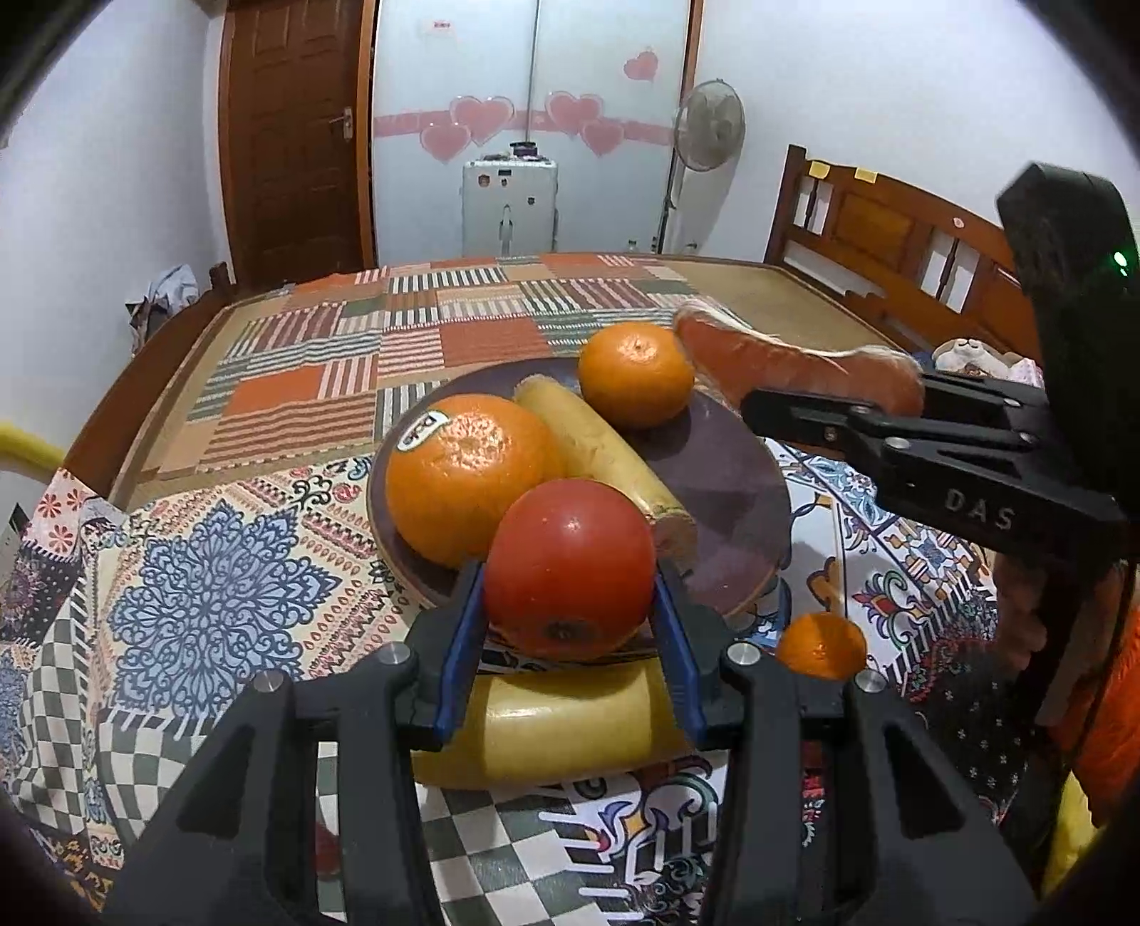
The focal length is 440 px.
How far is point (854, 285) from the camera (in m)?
1.17
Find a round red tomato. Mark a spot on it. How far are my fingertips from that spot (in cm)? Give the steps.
Where the fingertips would meet: at (570, 573), depth ≈ 13.1 cm
Round red tomato: at (571, 560), depth ≈ 9.7 cm
Ahead = object depth - fingertip depth = 9.7 - 13.1 = -3.4 cm
Right of the fingertips ≈ 0.0 cm
Down from the fingertips ≈ -1.2 cm
Total distance = √(ahead² + right² + down²) = √((-3.4)² + 0.0² + (-1.2)²) = 3.6 cm
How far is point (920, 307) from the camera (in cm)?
94.2
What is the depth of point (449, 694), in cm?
7.1
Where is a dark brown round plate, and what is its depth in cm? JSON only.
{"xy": [710, 461], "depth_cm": 22.4}
